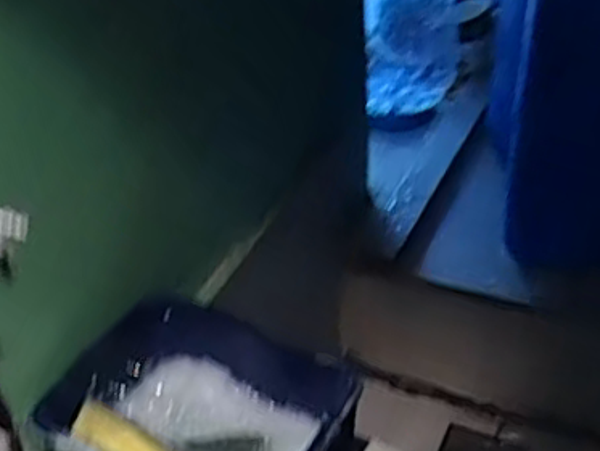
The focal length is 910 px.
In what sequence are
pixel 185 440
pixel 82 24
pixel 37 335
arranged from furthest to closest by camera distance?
pixel 37 335 → pixel 82 24 → pixel 185 440

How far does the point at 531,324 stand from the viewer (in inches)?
42.81

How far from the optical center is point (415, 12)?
1301 millimetres

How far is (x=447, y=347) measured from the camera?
1.169 meters

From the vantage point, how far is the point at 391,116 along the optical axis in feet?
4.524

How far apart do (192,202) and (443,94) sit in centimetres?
49.0

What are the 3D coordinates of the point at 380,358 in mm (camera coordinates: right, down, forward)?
(109, 179, 1222)

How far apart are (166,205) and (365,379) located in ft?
1.255

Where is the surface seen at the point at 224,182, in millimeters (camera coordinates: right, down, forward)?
(-88, -49, 1065)

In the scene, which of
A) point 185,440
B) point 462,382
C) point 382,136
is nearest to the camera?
point 185,440

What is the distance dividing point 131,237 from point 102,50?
0.235 m

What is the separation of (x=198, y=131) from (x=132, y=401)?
39.8cm

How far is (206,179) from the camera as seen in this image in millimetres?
1059

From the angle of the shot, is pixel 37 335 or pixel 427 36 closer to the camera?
pixel 37 335

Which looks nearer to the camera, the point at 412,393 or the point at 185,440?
the point at 185,440

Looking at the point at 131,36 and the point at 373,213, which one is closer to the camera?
the point at 131,36

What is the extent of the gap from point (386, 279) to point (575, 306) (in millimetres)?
226

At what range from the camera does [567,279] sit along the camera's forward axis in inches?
41.79

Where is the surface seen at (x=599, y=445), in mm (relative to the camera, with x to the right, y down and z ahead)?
(389, 285, 1167)

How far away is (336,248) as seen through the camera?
112.1 cm

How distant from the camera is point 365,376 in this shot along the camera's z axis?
124.9 centimetres

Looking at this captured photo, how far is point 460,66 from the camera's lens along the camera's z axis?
150.4 centimetres

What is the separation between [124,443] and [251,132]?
1.669 ft
